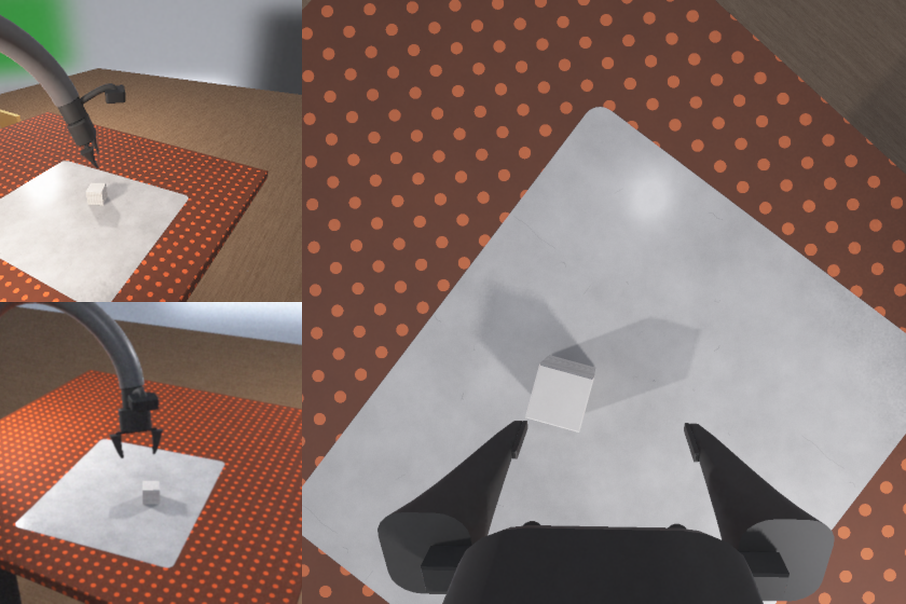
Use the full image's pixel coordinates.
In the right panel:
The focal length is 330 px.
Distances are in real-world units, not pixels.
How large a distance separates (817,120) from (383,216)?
0.373 meters

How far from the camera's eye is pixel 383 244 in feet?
0.901

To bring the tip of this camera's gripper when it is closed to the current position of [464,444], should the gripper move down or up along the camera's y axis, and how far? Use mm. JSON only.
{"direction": "down", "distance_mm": 68}

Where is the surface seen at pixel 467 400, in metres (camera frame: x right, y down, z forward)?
(-0.115, 0.083, 0.273)

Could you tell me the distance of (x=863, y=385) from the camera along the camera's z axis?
0.886ft

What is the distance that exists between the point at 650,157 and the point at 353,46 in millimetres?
269

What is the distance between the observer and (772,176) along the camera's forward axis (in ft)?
0.892

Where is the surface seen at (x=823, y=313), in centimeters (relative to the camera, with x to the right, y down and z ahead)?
(18.3, 0.9, 27.1)

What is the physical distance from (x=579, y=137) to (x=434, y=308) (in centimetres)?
18.7

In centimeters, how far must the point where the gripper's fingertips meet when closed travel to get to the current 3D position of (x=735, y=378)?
17.3

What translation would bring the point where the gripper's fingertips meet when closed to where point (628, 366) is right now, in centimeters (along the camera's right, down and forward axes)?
(2.0, 0.2, 13.5)

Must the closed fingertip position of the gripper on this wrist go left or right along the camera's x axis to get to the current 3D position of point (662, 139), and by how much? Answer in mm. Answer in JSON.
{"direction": "right", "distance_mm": 49}

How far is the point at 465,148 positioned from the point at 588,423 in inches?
9.97

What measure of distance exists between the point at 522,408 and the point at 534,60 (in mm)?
293

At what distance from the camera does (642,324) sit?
10.71 inches

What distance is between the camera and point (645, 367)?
272mm

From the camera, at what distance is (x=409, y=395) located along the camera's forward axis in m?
0.274

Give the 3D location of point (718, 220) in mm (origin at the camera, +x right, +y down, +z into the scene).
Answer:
(95, -68, 272)

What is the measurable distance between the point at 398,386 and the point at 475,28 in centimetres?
30.9

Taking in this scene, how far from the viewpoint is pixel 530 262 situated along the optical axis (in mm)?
273

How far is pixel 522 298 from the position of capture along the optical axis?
273 mm

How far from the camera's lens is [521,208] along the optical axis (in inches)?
10.76
